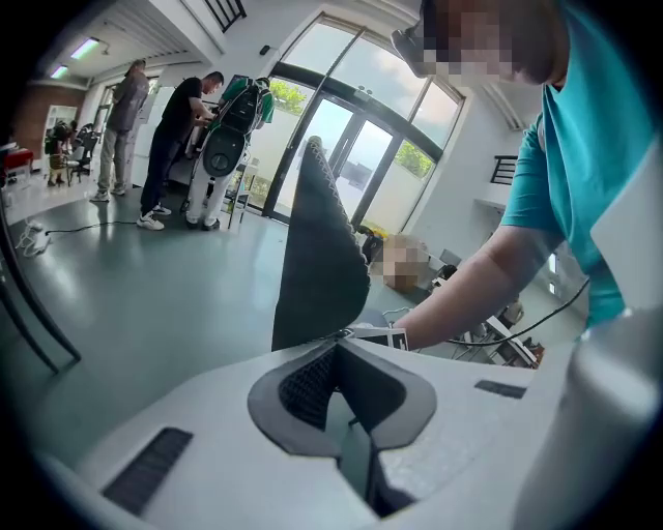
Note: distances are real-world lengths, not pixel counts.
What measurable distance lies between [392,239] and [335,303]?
265.2cm

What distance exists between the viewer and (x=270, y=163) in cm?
227.9

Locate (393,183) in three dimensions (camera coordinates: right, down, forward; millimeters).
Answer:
(1134, -1477, 2629)

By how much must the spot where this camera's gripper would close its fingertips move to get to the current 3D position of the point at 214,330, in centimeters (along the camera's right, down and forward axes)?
(-62.6, 30.6, 56.7)

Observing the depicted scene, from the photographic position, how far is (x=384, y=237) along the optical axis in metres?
2.705

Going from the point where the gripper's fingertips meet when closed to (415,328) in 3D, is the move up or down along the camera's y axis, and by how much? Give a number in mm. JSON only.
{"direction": "down", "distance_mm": 65}

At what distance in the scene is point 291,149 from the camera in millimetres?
2210

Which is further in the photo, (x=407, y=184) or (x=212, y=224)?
(x=407, y=184)

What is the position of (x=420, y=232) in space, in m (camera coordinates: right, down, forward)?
(1.696, -0.591, 2.768)

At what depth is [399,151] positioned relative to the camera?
2390mm

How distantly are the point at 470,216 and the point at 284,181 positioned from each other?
388.4 centimetres

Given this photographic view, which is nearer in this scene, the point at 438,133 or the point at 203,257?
the point at 203,257

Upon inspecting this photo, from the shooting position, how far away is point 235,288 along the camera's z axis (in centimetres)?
99.8

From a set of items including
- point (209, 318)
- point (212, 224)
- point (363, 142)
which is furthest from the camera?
point (363, 142)

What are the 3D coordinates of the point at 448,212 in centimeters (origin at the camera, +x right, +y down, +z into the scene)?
(231.6, -100.7, 264.1)

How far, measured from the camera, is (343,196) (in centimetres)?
265.1

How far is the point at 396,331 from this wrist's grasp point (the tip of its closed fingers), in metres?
0.142

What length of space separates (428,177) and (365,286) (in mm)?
3506

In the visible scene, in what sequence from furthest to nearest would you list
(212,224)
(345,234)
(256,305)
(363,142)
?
(363,142)
(212,224)
(256,305)
(345,234)

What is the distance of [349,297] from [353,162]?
9.518 ft

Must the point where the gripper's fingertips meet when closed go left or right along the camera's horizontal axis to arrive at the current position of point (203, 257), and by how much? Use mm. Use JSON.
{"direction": "left", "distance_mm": 1061}

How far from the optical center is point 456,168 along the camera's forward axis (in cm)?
227.2

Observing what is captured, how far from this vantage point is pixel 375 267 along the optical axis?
2751mm

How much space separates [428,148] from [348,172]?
5.519 feet

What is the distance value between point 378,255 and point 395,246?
392 millimetres

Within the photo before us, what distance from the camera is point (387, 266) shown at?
2.433 metres

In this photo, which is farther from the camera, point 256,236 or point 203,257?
point 256,236
